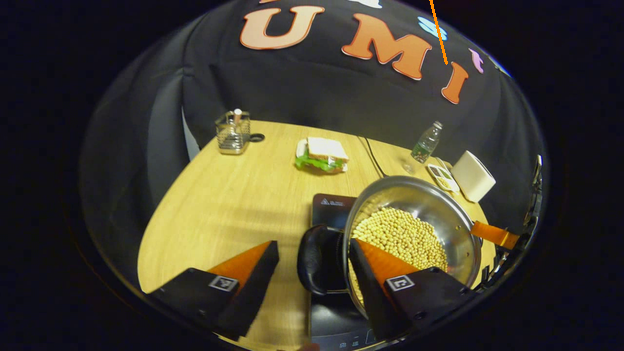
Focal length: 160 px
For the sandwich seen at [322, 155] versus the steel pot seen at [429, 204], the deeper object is the sandwich.
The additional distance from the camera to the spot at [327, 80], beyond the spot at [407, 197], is 0.274m.
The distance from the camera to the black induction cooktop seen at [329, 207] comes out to 0.242m.
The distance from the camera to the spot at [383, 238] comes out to 0.168m.
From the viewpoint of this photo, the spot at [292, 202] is 0.297m away.
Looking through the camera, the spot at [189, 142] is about 0.628m away.
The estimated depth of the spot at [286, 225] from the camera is 0.256m.
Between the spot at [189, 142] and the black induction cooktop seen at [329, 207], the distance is 0.833m.
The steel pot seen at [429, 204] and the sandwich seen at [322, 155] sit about 0.262m from each other.
